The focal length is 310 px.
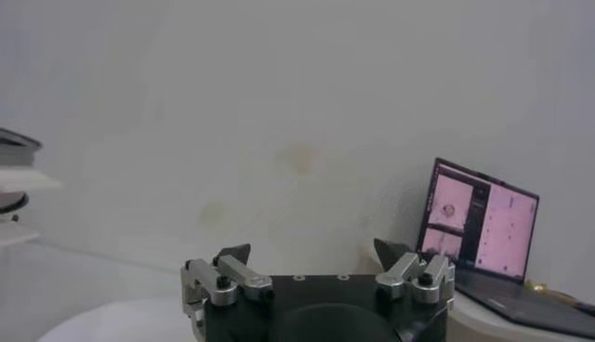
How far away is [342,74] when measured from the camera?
2.488ft

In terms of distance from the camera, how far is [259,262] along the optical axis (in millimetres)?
725

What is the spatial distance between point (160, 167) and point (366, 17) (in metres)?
0.61

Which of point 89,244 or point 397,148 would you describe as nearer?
point 89,244

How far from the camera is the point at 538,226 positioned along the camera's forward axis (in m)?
0.93

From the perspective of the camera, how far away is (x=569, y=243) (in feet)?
3.15

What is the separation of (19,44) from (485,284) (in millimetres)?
1068

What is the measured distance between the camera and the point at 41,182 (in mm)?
330

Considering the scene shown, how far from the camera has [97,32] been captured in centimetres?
63.2

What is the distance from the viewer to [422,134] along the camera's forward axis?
0.82 m

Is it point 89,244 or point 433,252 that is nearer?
point 89,244

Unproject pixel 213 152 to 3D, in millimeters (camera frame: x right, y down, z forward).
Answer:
(-195, -54, 691)

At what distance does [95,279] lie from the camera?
536 mm

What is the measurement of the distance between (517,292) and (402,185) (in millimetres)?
343

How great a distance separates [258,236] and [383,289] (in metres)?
0.59

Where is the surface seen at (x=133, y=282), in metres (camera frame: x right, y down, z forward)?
(-0.307, 0.196, 0.561)

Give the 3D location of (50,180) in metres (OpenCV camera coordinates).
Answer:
(-0.285, 0.005, 0.346)

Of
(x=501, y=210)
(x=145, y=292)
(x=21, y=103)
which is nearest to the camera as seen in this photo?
(x=145, y=292)

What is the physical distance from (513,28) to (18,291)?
4.117 feet

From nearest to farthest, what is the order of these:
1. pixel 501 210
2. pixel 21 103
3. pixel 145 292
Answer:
pixel 145 292 → pixel 21 103 → pixel 501 210

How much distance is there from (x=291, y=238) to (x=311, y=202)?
3.96 inches

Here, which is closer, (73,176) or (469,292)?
(469,292)

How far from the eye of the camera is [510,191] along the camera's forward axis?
80.7 cm
